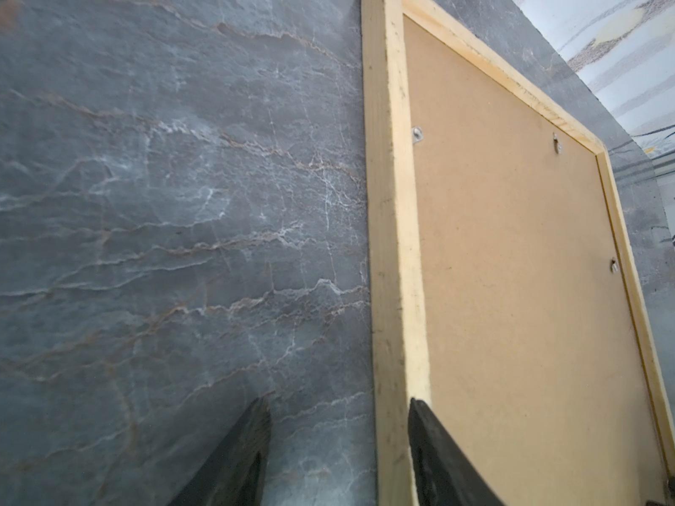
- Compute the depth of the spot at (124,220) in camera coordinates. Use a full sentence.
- The z-distance from the camera to the spot at (124,220) is 3.5 in.
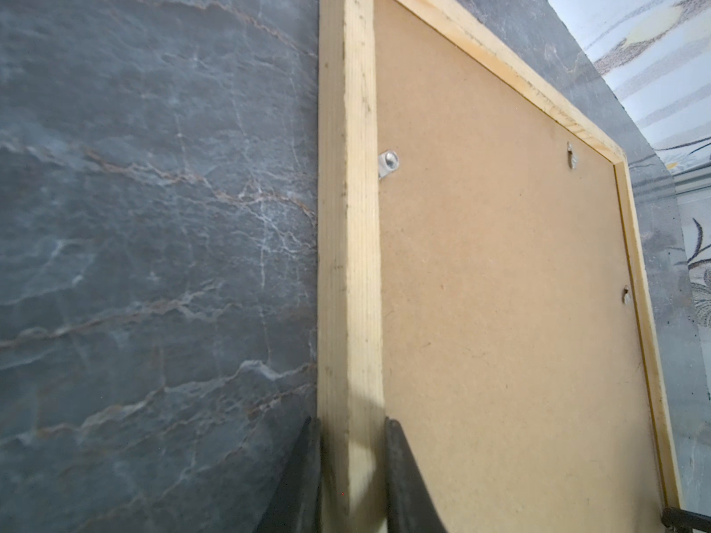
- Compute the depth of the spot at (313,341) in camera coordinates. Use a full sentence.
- The z-distance from the camera to the spot at (313,341) is 4.1 in.
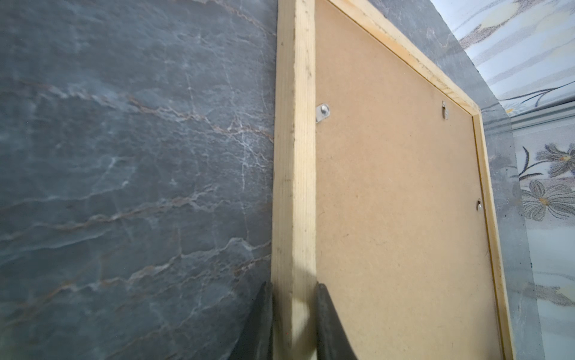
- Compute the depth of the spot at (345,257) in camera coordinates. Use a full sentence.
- The z-distance from the camera to the spot at (345,257) is 4.6 in.
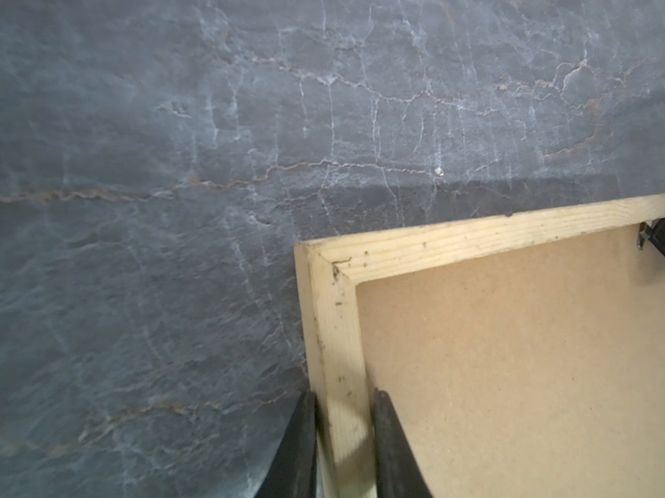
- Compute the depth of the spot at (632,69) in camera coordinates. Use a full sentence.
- The z-distance from the camera to the spot at (632,69) is 7.6 in.
